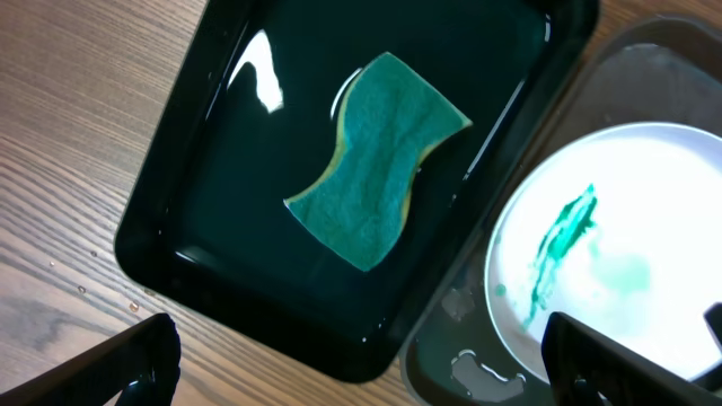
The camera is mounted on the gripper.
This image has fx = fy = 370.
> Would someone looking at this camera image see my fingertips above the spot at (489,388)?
yes
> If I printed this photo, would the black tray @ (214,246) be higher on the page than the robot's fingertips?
yes
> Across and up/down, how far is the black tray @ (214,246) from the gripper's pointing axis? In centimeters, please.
left by 10.3 / down by 6.9
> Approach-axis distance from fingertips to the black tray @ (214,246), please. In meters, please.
0.148
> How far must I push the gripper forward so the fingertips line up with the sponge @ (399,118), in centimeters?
13.8
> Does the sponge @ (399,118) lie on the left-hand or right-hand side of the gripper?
right
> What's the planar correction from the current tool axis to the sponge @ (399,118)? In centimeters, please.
right by 2.3 / up by 2.3
